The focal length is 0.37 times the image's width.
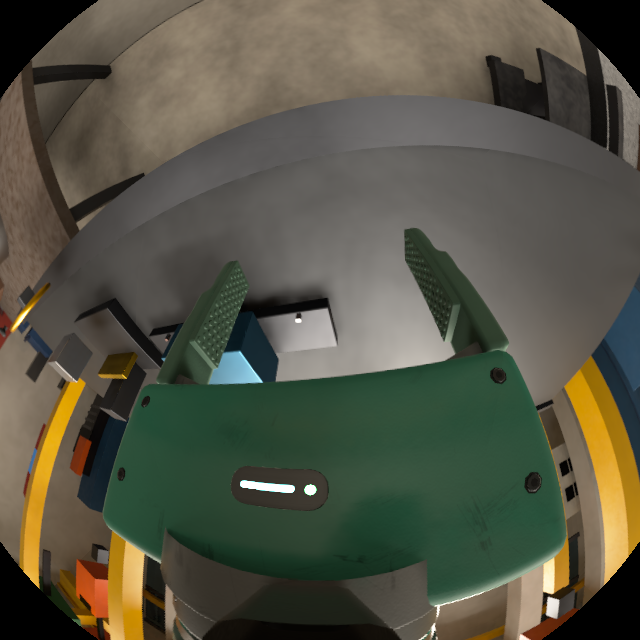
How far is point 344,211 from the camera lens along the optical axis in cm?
23.4

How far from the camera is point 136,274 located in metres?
0.29

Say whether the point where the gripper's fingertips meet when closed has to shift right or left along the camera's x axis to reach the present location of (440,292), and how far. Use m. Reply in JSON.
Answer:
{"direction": "right", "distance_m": 0.048}

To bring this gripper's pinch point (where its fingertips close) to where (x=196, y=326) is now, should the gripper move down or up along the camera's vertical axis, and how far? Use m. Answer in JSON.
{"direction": "down", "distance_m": 0.042}

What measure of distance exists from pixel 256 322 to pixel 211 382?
4.54 inches

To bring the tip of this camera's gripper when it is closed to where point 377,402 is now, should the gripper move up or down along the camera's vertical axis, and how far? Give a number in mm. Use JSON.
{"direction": "down", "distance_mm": 55}

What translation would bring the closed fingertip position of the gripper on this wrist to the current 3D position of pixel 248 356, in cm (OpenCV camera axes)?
(-8.8, 8.3, 13.4)

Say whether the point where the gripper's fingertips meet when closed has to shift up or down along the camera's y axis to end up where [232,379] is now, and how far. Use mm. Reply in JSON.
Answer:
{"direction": "down", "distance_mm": 121}

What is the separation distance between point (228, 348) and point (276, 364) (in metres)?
0.11

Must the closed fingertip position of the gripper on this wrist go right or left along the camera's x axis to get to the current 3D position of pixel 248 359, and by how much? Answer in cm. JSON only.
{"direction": "left", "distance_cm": 8.8}

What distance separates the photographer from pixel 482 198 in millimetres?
204

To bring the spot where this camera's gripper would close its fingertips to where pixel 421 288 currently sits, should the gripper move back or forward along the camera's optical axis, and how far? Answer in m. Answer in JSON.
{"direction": "back", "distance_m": 0.028}

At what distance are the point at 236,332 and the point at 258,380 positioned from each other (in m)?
0.07

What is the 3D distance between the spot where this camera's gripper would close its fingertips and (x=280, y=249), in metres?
0.14

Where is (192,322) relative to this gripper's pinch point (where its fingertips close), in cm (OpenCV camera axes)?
(-6.1, 4.0, -4.1)

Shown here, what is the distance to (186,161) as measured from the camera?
167 mm

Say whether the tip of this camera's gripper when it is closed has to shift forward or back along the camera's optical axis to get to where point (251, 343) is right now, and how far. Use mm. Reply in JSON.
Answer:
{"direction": "forward", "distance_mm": 148}

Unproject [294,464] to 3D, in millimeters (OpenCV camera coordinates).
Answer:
(-5, 27, 38)

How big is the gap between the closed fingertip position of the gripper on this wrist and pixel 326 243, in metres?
0.13

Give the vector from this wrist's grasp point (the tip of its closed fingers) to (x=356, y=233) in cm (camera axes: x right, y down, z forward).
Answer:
(4.1, -6.0, 11.1)
